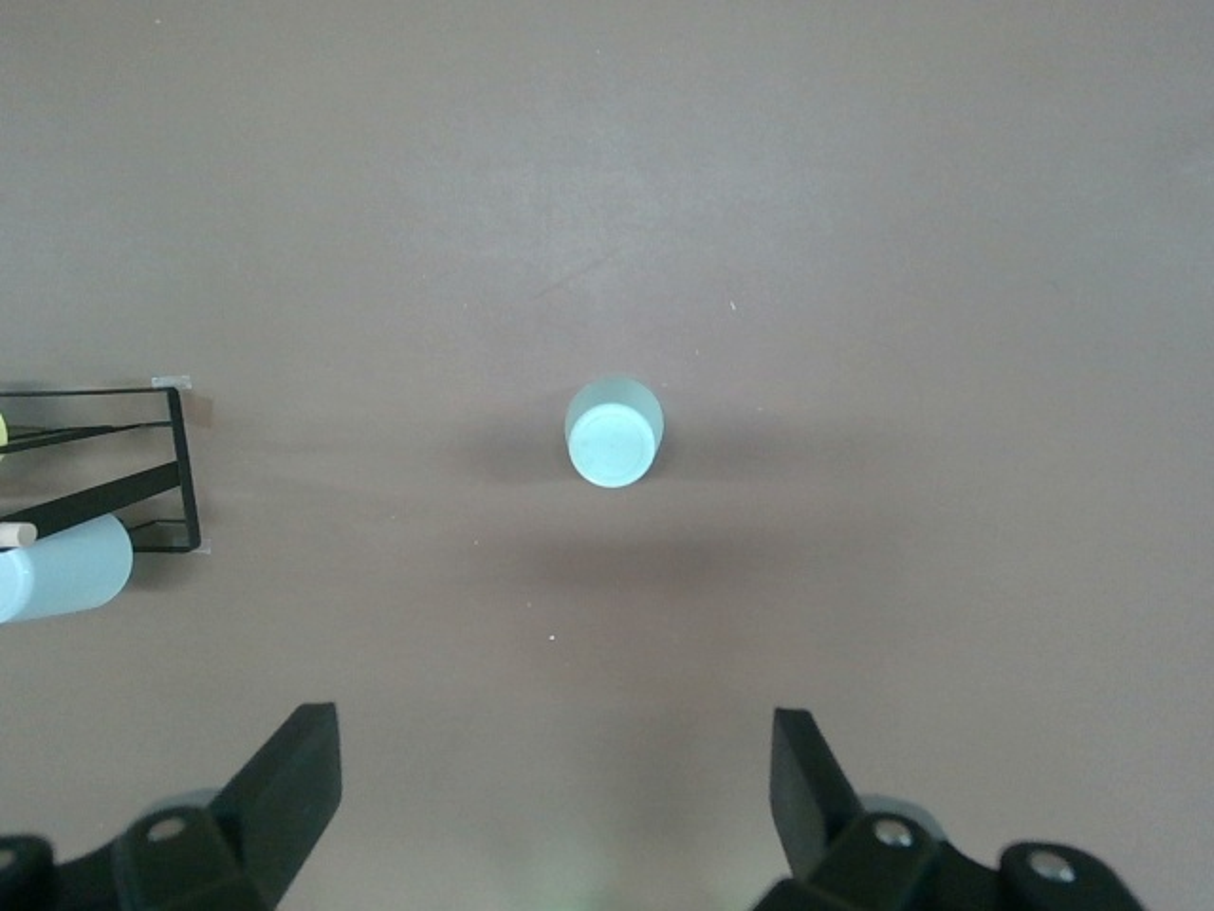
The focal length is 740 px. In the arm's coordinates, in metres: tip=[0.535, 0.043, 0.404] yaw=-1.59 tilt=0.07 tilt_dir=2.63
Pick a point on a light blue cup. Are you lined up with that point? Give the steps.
Light blue cup: at (78, 568)
Going straight down, the gripper lands at: (606, 461)
Error right in the picture ≈ -0.339 m
Error up in the picture ≈ -0.060 m
Picture right, in the arm's axes = (cos(yaw), sin(yaw)) = (cos(-1.59), sin(-1.59)) = (-0.019, -1.000)
Picture up, in the arm's axes = (-sin(yaw), cos(yaw)) = (1.000, -0.019)
Move = error right × picture right + error up × picture up = -0.339 × (-0.019, -1.000) + (-0.060) × (1.000, -0.019) = (-0.054, 0.340) m
Goal = tip + move = (0.535, 0.043) + (-0.054, 0.340) = (0.481, 0.383) m
Distance to move = √((-0.054)² + 0.340²) = 0.344 m
Lined up (within 0.02 m)? 0.344 ≥ 0.02, so no
